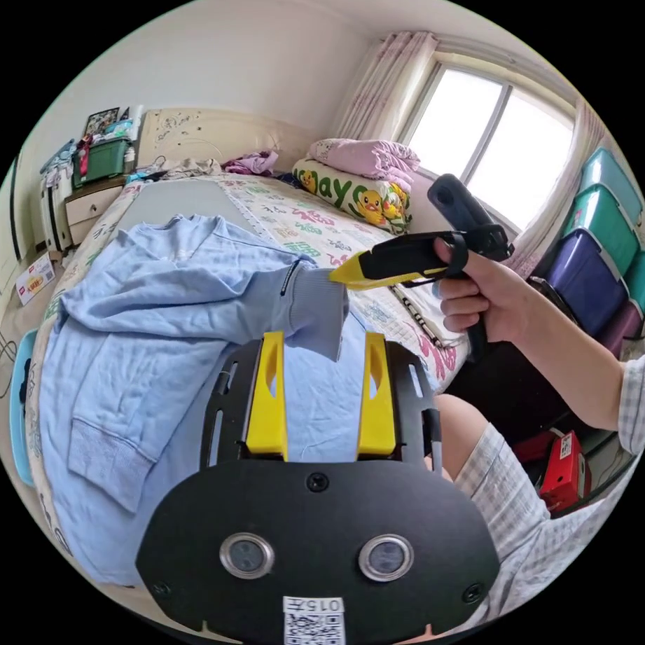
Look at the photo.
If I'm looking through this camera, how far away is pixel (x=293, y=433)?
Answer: About 0.197 m.
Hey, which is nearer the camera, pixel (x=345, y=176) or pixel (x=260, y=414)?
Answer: Pixel (x=260, y=414).
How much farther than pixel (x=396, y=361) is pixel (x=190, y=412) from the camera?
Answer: About 0.076 m.
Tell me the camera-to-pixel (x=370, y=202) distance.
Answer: About 1.129 m.
